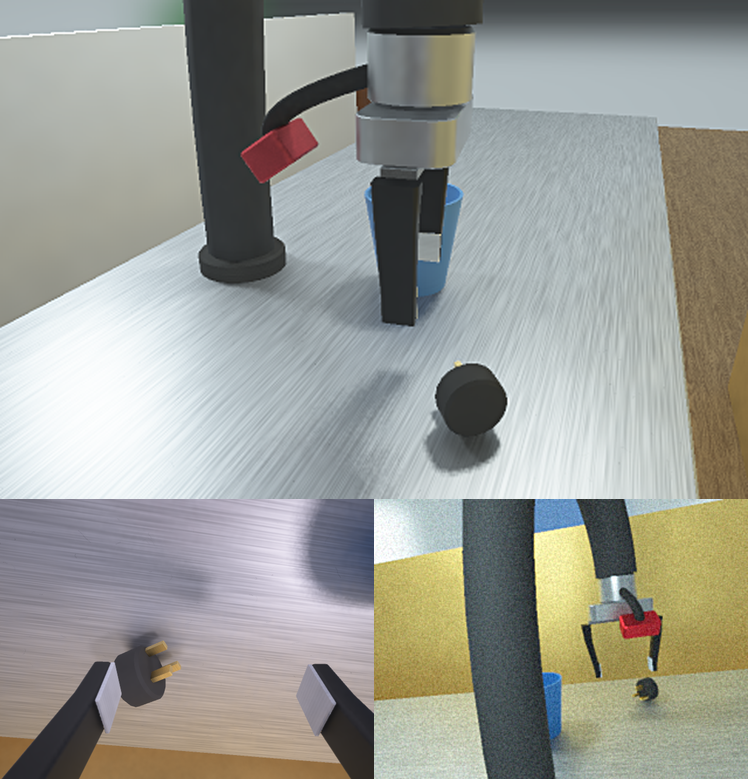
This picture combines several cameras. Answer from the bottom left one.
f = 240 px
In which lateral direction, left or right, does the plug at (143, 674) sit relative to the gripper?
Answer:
Left.
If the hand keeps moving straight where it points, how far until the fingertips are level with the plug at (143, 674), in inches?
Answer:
Roughly 1.5 in.
